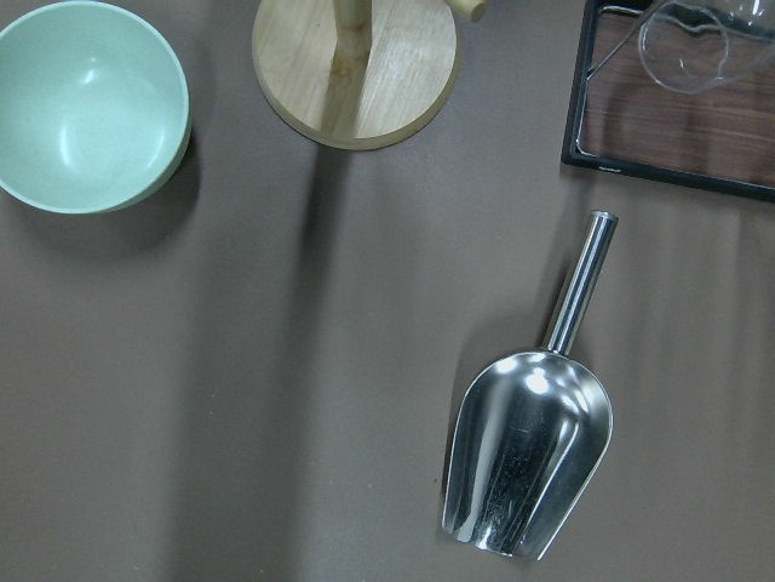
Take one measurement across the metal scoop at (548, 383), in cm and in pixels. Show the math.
Physical size: about 7.8 cm
Opposite edges: (501, 360), (612, 415)
Apparent size = sqrt((612 - 501)^2 + (415 - 360)^2) = 124 px
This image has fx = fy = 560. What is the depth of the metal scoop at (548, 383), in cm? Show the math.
Distance from the camera = focal length * physical size / apparent size = 560 * 7.8 / 124 = 35.2 cm
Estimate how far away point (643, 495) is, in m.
0.394
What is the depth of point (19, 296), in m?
0.388
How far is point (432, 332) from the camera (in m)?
0.397
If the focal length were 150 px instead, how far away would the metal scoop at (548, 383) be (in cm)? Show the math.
Distance from the camera = focal length * physical size / apparent size = 150 * 7.8 / 124 = 9.4 cm
